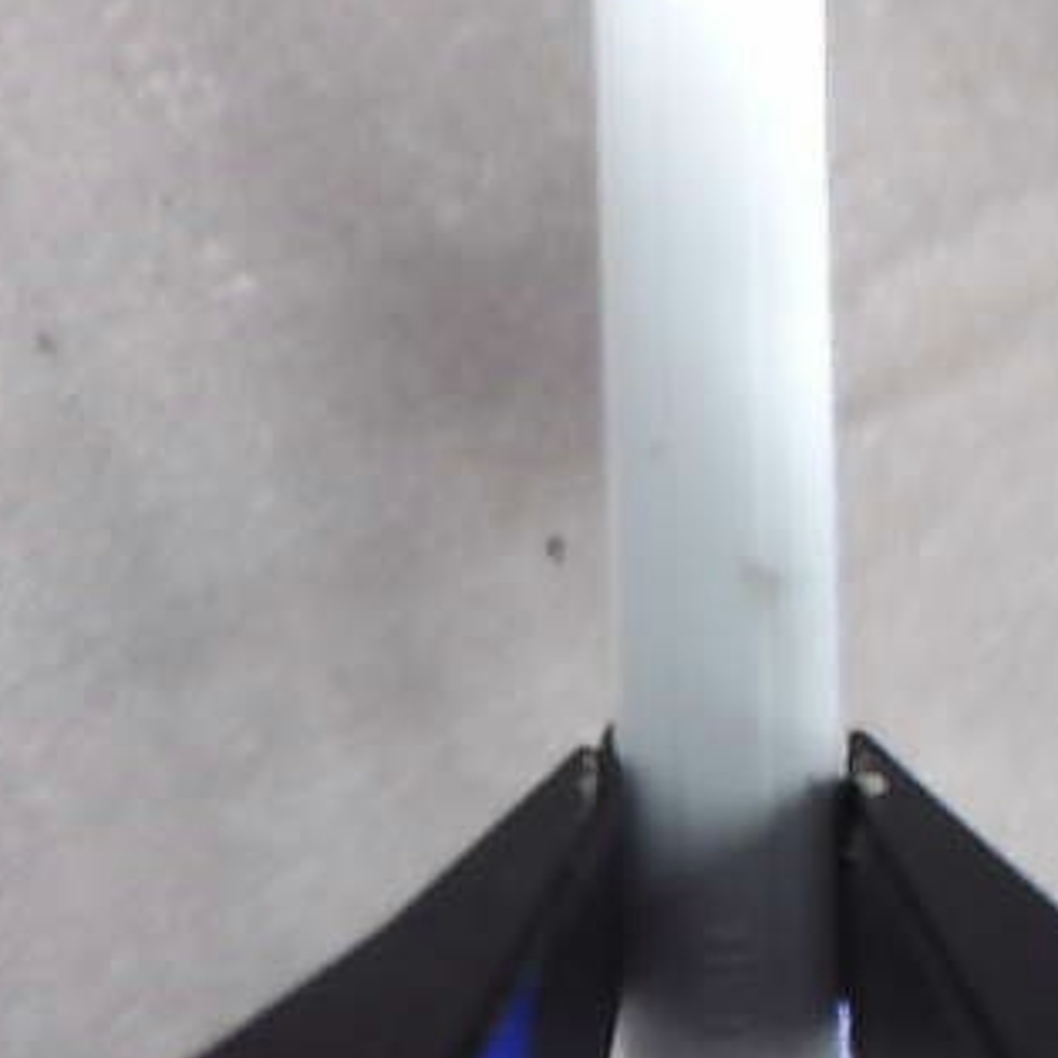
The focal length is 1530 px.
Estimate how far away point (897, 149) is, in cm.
36.4
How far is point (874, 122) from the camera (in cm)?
36.6
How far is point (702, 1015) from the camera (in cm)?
11.4
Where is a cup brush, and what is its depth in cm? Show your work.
Location: (709, 277)
Endpoints: (607, 477), (833, 472)
Apparent span = sqrt((833 - 607)**2 + (477 - 472)**2) = 226 px
Physical span ~ 1.7 cm
Distance from the camera = focal length * physical span / apparent span = 1530 * 1.7 / 226 = 11.5 cm
